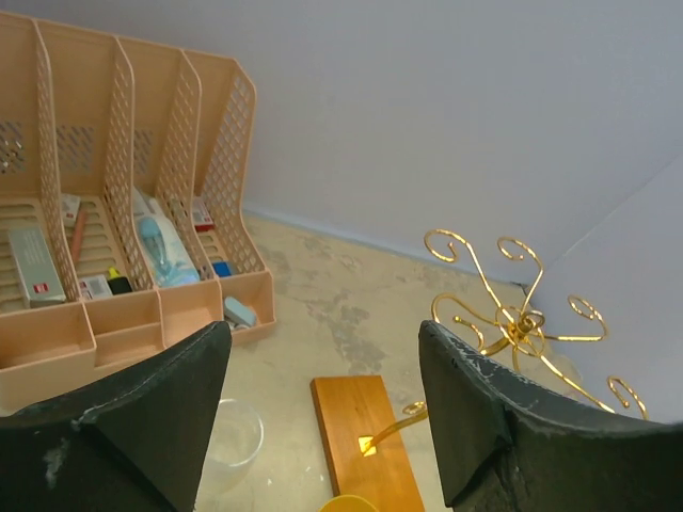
<question>Measure the spot at (471, 316) to the spot at (178, 260), straight line. Give it in m. A rough figure will do.</question>
<answer>0.62 m</answer>
<question>Quick one: depth of the spot at (134, 461) in m? A rough figure will do.</question>
<answer>0.08 m</answer>
<question>How far from the spot at (535, 242) is the spot at (358, 261) in m? A rough figure will do.</question>
<answer>0.47 m</answer>
<question>Give the depth of the spot at (254, 412) relative to the camera. Give it in m. A rough figure will do.</question>
<answer>0.37 m</answer>
<question>What's the distance to the spot at (471, 316) from the camera position in m? A rough figure will do.</question>
<answer>0.92 m</answer>
<question>What's the distance to the spot at (178, 260) from the camera position in m? A rough figure will do.</question>
<answer>0.61 m</answer>
<question>What's the distance to the spot at (609, 236) from the camera position in m? A rough figure will do.</question>
<answer>0.96 m</answer>
<question>quick q: the spot at (535, 242) under 1.4 m from the cam? Return a boolean.</question>
<answer>True</answer>
